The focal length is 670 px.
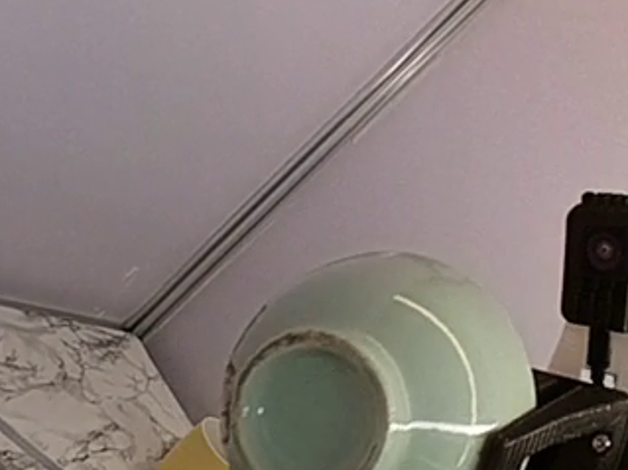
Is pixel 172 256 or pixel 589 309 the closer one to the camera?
pixel 589 309

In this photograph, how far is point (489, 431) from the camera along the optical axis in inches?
7.70

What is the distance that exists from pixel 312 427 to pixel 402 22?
81.6 cm

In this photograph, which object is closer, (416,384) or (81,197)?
(416,384)

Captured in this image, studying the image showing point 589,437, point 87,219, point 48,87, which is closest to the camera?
point 589,437

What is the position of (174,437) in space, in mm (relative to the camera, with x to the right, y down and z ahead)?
(-184, 272, 849)

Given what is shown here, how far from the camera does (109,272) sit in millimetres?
892

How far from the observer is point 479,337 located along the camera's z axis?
21.0 centimetres

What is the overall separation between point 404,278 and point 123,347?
31.16 inches

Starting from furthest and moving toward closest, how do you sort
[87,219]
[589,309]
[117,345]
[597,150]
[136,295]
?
1. [136,295]
2. [117,345]
3. [597,150]
4. [87,219]
5. [589,309]

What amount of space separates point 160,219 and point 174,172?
0.08 m

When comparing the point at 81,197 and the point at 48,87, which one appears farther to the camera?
the point at 81,197

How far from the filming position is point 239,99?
2.660ft

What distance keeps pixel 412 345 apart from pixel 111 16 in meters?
0.52

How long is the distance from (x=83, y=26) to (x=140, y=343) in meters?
0.54

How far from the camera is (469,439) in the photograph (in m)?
0.19

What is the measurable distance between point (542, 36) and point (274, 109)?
0.41 metres

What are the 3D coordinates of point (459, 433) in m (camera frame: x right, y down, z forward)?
(0.045, 0.059, 0.191)

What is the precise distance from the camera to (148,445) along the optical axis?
0.78m

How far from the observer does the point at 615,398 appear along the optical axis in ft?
0.73

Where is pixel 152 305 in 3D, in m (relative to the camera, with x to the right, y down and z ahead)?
(-0.252, 0.111, 1.017)

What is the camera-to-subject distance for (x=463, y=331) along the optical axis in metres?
0.21

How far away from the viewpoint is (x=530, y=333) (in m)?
0.82
